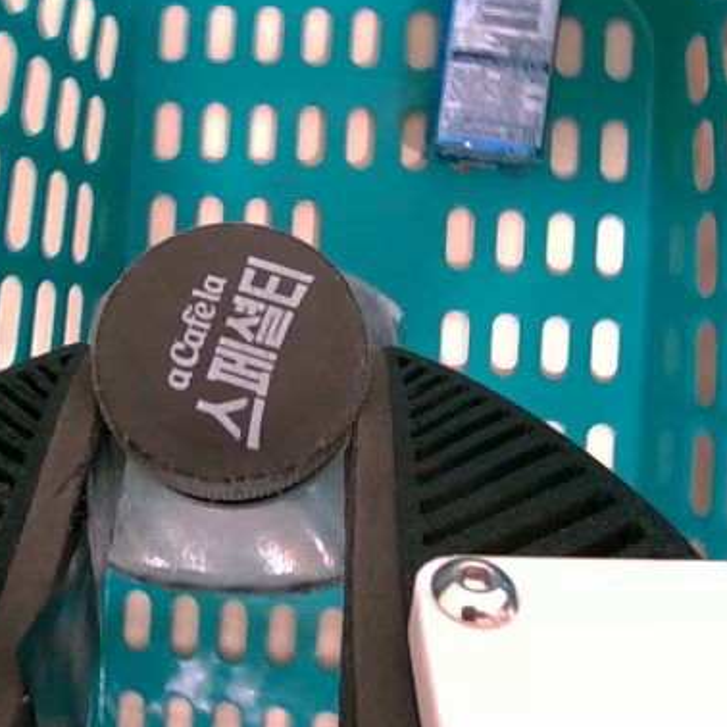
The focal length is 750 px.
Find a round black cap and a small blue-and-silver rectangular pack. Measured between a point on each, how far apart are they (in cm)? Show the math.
Round black cap: at (227, 356), depth ≈ 10.6 cm
Small blue-and-silver rectangular pack: at (499, 49), depth ≈ 24.9 cm
Offset in the image plane ≈ 12.2 cm
Depth offset = 24.9 − 10.6 = 14.3 cm
Total distance = √(offset in the image plane² + depth offset²) = √(12.2² + 14.3²) = 18.8 cm
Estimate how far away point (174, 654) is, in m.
0.273
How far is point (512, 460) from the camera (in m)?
0.093
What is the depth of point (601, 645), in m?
0.061
